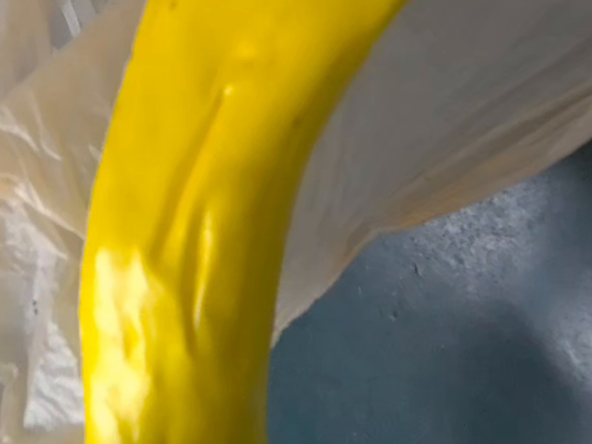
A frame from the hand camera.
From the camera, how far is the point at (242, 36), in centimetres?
It's about 6.9 cm away.
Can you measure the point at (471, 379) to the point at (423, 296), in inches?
roughly 1.0 in
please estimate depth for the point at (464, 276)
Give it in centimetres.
19.9 cm.
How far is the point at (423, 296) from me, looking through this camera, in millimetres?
210 mm, roughly.
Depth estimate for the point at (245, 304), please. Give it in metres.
Somewhere near 0.082 m.
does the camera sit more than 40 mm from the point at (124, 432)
yes
